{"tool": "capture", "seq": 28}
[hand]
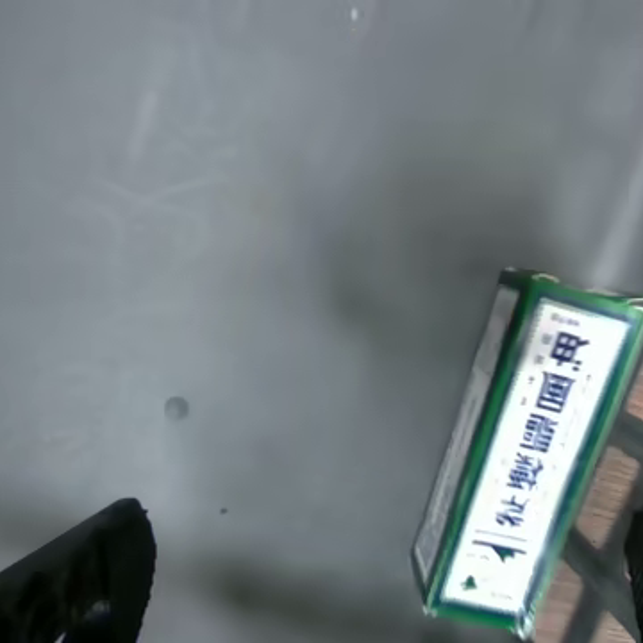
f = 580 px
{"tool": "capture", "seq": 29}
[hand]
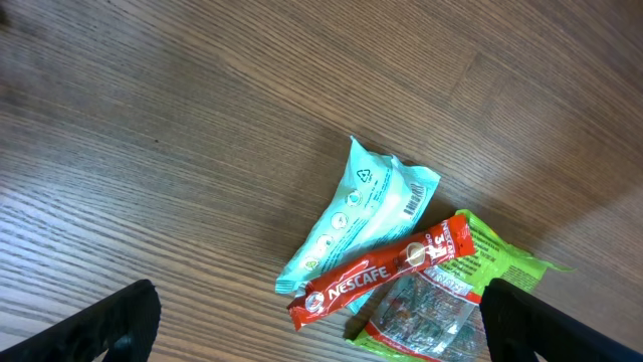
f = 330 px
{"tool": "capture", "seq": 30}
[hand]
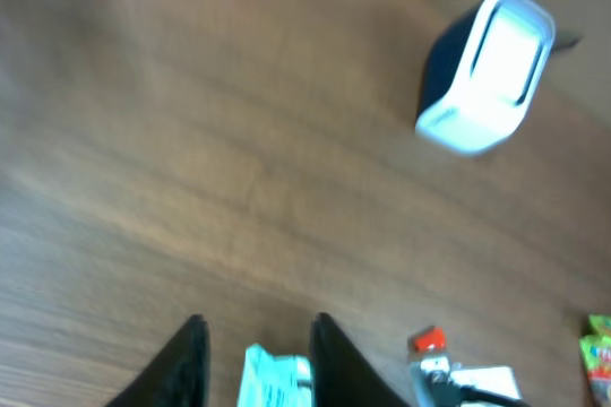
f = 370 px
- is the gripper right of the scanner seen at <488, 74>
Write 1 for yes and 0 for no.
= 0
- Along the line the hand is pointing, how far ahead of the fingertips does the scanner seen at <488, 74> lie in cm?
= 28.7
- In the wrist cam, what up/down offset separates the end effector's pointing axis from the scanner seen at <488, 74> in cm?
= 3.2 up
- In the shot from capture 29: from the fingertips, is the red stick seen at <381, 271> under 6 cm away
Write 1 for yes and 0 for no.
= 0
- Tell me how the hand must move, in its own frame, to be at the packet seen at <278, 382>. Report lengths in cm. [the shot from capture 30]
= 1.3 right, 15.5 down, 10.6 forward
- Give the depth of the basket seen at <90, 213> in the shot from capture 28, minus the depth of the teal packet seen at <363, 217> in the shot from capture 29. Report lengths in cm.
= -8.3
